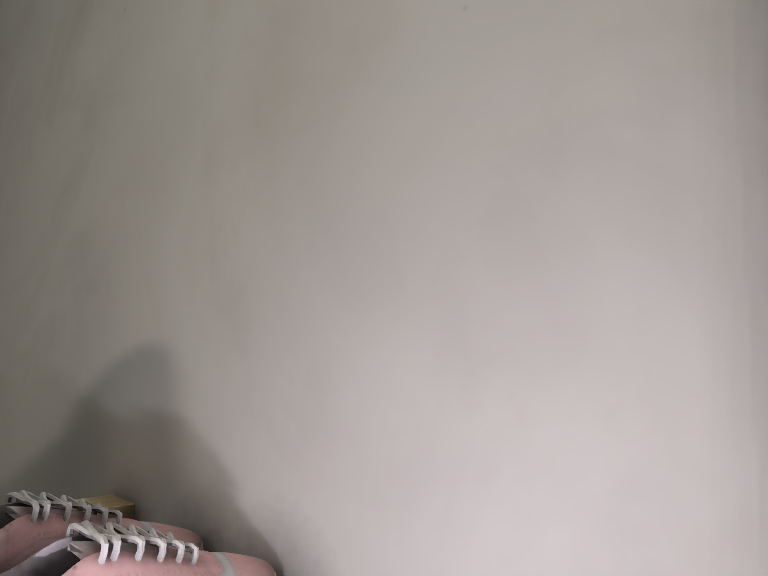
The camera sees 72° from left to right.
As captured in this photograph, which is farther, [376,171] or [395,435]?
[376,171]

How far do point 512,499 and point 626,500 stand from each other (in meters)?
0.058

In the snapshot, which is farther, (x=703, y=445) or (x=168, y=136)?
(x=168, y=136)

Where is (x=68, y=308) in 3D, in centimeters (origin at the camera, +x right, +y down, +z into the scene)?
(-40.6, 2.6, 67.5)

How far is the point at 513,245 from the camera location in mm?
304

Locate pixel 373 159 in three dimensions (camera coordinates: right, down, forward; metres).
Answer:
(-0.008, -0.094, 0.385)

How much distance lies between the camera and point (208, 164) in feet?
1.723

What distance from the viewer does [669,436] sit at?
9.45 inches

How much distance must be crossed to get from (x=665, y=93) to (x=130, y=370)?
1.744 feet

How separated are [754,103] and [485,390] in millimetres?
192

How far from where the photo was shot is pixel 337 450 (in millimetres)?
359

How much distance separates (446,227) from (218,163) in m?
0.282

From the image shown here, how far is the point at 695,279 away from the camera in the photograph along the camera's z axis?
0.802 feet

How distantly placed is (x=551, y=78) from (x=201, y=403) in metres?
0.378

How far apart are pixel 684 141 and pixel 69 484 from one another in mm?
671

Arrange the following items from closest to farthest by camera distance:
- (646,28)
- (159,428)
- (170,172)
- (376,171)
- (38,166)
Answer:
(646,28)
(376,171)
(159,428)
(170,172)
(38,166)

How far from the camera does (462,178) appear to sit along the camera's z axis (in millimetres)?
334

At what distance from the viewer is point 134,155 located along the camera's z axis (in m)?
0.632

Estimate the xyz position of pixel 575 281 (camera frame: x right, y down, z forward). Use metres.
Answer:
(0.102, -0.003, 0.279)

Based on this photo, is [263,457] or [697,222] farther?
[263,457]

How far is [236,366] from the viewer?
0.443 metres

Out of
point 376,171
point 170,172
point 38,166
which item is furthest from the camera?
point 38,166

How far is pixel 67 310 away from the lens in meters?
0.676
